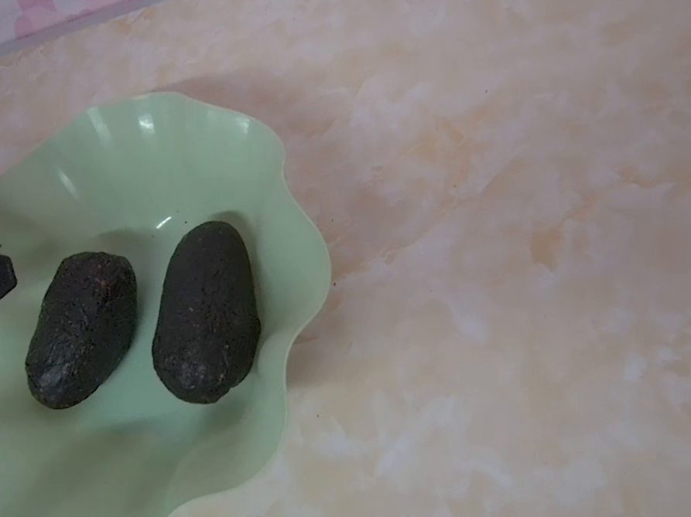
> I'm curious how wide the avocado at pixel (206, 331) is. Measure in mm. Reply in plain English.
Roughly 52 mm.
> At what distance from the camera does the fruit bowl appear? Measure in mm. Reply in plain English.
The fruit bowl sits about 260 mm away.
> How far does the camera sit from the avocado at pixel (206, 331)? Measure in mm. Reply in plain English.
The depth is 258 mm.
